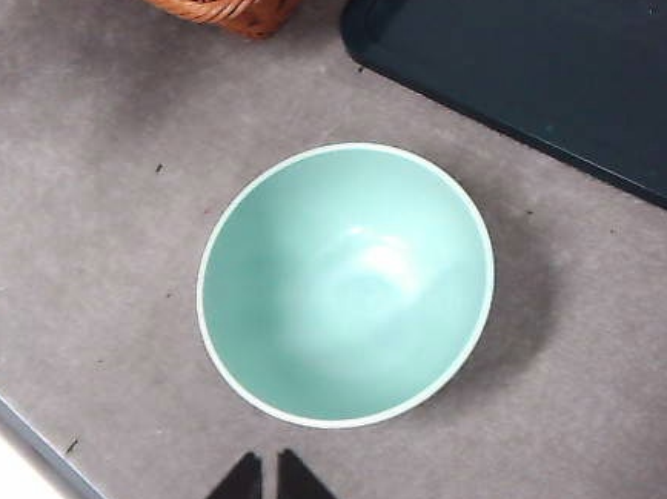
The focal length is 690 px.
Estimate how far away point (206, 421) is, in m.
0.338
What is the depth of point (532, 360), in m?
0.297
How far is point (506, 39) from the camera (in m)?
0.340
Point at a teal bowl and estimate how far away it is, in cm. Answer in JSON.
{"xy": [348, 284], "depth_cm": 33.2}
